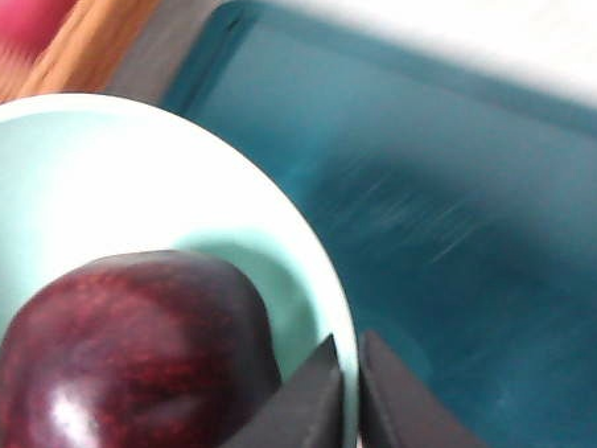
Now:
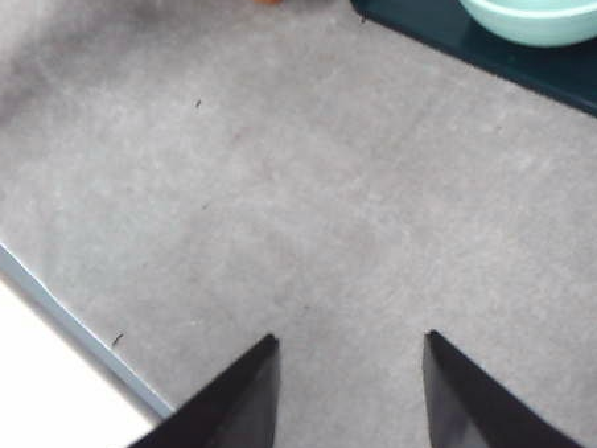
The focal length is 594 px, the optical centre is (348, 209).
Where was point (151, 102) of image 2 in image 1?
out of view
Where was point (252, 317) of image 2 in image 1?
out of view
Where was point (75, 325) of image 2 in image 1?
out of view
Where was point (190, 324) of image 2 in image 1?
out of view
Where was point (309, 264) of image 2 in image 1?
out of view
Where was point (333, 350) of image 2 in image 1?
out of view
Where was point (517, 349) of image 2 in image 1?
out of view
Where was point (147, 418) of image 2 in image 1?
out of view
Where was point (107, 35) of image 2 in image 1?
out of view
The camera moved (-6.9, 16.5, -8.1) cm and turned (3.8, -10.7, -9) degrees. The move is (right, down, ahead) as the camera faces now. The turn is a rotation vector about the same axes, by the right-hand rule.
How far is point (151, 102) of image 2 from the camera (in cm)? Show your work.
Same point in image 1: out of view, so can't triangulate
Depth ~ 41.1 cm
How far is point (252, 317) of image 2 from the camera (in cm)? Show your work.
Same point in image 1: out of view, so can't triangulate
Depth ~ 32.8 cm
